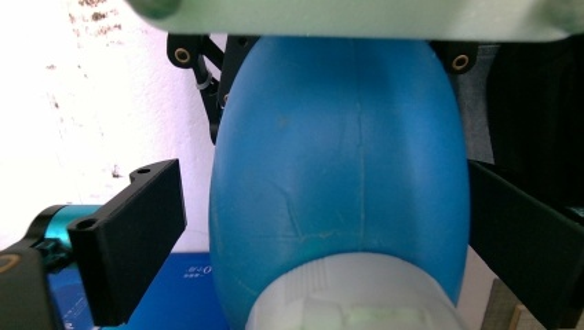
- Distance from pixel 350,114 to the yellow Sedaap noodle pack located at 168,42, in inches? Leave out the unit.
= no yellow Sedaap noodle pack in this image
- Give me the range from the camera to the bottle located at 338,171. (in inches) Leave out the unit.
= 2.5
